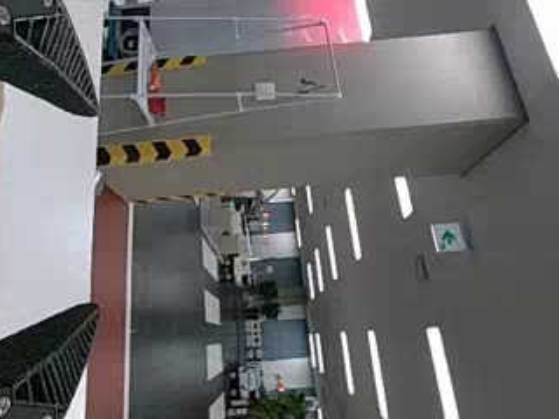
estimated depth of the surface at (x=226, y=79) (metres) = 2.4
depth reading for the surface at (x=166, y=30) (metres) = 2.5
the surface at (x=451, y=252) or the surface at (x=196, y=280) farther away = surface at (x=196, y=280)
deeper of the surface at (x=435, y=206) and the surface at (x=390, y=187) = surface at (x=390, y=187)
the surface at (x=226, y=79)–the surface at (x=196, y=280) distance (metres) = 4.0
